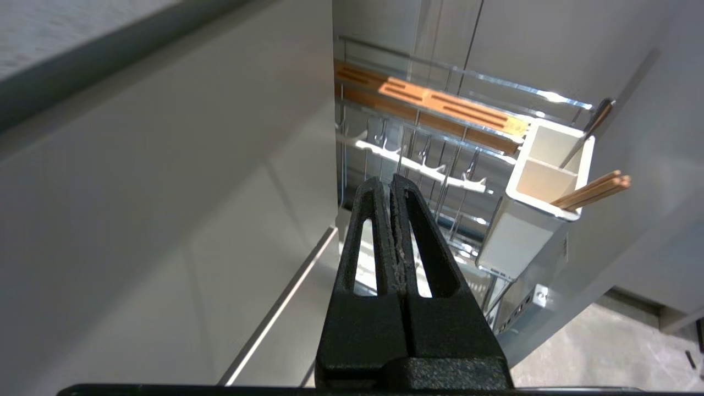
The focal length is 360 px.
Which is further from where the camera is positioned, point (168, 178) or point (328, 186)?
point (328, 186)

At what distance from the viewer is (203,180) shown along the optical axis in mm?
261

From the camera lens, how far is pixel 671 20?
0.487m

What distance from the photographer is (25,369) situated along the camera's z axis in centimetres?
19.3

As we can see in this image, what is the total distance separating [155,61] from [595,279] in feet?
1.558

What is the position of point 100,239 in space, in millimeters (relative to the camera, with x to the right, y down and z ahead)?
(-143, 21, 204)

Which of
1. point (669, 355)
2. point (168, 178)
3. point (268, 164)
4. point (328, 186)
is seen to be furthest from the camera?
point (669, 355)

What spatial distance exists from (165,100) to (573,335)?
100.1cm

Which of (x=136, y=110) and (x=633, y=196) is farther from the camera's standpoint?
(x=633, y=196)

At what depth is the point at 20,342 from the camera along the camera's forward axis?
185mm

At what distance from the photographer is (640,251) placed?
35.4 centimetres

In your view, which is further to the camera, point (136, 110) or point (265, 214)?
point (265, 214)

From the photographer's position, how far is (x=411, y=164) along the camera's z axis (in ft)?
1.846

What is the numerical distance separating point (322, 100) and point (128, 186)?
22.1 cm

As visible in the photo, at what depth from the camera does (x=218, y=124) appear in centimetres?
25.3

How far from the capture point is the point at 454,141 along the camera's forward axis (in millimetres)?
545

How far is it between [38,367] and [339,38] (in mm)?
620

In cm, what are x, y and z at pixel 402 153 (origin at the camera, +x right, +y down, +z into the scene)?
(8.6, -8.2, 58.6)

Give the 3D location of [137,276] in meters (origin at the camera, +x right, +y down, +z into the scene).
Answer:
(-0.143, 0.049, 0.239)

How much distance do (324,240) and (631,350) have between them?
828 millimetres

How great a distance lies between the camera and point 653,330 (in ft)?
2.876

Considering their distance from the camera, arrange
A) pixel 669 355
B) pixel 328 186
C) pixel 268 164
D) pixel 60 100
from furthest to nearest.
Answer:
pixel 669 355 → pixel 328 186 → pixel 268 164 → pixel 60 100

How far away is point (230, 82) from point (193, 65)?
34 millimetres
